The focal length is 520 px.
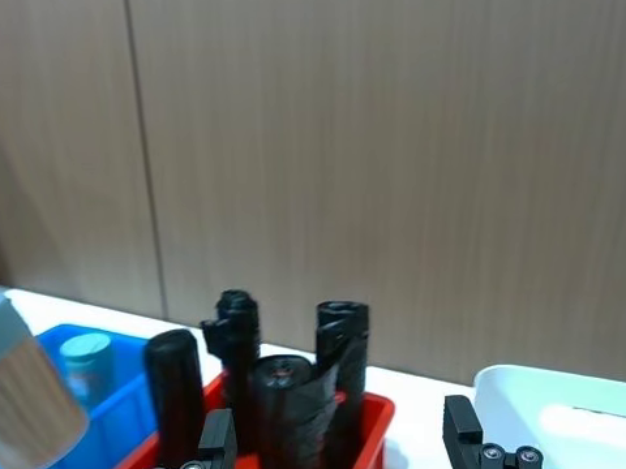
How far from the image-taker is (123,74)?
0.69 metres

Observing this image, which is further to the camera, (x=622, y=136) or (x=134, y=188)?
(x=134, y=188)

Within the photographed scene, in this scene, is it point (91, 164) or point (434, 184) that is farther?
point (91, 164)

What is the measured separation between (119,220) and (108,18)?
273 mm

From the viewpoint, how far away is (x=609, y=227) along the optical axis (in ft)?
1.62

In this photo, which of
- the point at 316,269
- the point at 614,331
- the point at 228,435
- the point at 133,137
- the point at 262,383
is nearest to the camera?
the point at 228,435

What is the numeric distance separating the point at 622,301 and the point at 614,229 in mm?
77

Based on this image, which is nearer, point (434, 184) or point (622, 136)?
point (622, 136)

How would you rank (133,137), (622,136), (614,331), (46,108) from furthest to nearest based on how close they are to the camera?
(46,108) > (133,137) > (614,331) > (622,136)

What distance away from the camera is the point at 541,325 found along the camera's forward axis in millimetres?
550

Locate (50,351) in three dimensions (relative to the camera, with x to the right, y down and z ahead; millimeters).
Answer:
(-308, 137, 602)

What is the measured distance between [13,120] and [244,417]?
0.61 metres

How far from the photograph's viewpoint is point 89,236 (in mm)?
799

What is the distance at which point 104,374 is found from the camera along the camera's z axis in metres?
0.54

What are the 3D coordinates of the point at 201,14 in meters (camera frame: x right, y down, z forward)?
(-0.131, -0.260, 0.620)

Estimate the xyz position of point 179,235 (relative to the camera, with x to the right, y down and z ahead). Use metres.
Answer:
(-0.187, 0.001, 0.726)

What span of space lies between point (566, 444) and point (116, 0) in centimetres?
70.4

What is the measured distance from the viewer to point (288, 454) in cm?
34.0

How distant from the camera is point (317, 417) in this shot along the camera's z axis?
33.8cm

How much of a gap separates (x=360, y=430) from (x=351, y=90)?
354mm

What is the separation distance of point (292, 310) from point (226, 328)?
0.23m

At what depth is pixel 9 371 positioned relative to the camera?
0.24 m

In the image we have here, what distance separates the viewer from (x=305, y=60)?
58.2cm
